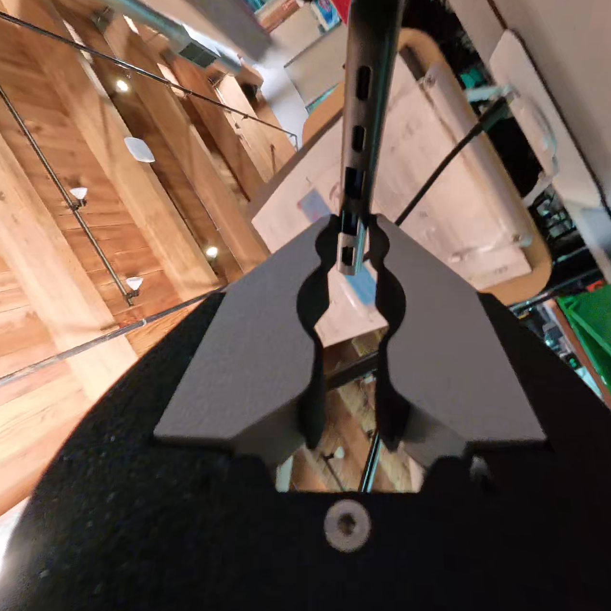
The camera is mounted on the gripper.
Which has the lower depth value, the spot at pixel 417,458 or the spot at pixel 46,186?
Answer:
The spot at pixel 417,458.
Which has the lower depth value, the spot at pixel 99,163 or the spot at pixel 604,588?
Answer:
The spot at pixel 604,588.
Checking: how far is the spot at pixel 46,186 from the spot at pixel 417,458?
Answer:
3.90 meters.
